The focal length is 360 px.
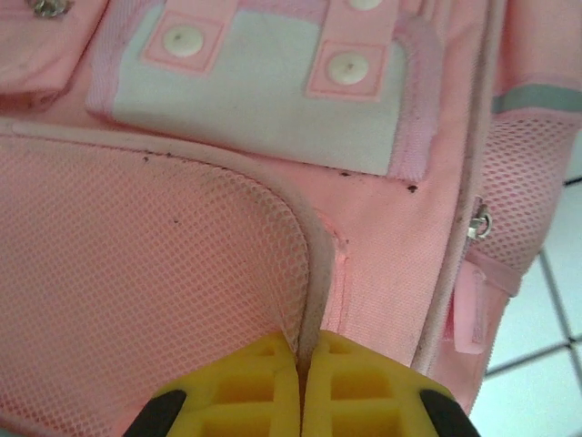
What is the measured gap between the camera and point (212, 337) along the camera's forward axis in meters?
0.11

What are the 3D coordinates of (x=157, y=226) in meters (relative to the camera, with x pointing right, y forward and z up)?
(-0.040, 0.110, -0.002)

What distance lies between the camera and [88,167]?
113 mm

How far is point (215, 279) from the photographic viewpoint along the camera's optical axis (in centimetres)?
10.7

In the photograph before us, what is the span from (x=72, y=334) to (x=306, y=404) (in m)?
0.09

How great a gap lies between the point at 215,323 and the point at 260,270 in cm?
2.3

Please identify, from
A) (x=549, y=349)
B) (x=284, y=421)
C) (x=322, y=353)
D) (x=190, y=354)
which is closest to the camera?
(x=284, y=421)

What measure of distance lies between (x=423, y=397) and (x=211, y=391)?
37 mm

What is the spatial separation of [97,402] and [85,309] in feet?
0.10

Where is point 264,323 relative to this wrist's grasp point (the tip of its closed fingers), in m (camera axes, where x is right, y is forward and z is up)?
(-0.009, 0.010, 0.004)

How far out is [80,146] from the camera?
0.373 feet

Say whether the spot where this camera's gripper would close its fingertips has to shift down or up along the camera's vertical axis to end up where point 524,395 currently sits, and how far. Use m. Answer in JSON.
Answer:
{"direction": "down", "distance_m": 0.077}

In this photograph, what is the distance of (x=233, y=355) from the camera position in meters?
0.08

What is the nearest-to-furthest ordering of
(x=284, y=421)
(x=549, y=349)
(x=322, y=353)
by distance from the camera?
(x=284, y=421), (x=322, y=353), (x=549, y=349)

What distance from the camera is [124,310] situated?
0.367ft

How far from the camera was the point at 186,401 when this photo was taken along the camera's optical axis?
0.06 m

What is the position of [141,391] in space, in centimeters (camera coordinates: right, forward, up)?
(-4.6, 11.1, -5.3)

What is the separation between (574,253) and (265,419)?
0.27m

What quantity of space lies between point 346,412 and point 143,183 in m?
0.09

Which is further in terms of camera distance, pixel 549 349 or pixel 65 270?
pixel 549 349

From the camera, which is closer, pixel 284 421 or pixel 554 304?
pixel 284 421

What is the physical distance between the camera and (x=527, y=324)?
0.757 ft

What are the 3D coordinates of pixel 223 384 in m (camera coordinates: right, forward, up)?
(-0.013, 0.070, -0.032)

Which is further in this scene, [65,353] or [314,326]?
[65,353]

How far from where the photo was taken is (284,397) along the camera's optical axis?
0.204 feet

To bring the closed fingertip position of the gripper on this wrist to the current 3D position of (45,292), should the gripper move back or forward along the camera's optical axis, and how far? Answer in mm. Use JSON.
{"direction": "forward", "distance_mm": 23}

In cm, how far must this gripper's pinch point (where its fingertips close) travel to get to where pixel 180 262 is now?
4.3
